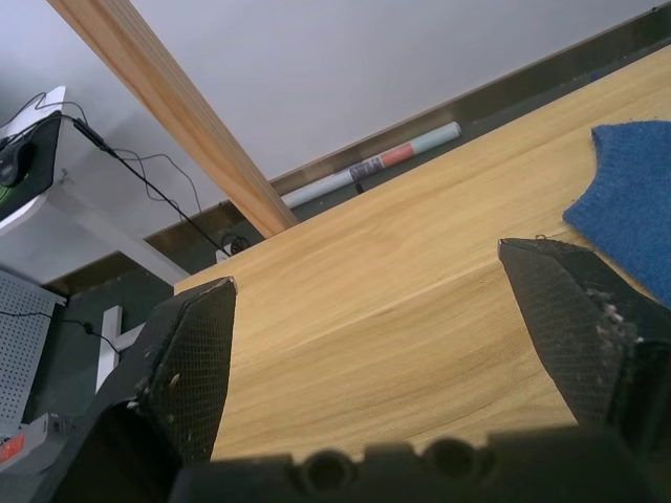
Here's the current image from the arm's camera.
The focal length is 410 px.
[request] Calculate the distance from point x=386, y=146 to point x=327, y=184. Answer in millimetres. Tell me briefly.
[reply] distance from point x=386, y=146 to point x=327, y=184 is roughly 207 mm
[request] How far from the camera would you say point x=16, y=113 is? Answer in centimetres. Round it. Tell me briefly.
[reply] The distance between the lens and point x=16, y=113 is 96 cm.
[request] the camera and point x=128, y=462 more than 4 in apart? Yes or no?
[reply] No
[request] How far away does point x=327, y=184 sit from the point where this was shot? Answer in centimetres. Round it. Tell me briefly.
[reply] Measured from the camera, point x=327, y=184 is 125 cm away.
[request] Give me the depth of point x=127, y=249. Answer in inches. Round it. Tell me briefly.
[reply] Measured from the camera, point x=127, y=249 is 40 in away.
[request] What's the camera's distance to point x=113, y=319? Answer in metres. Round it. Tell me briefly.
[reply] Measured from the camera, point x=113, y=319 is 1.30 m away.
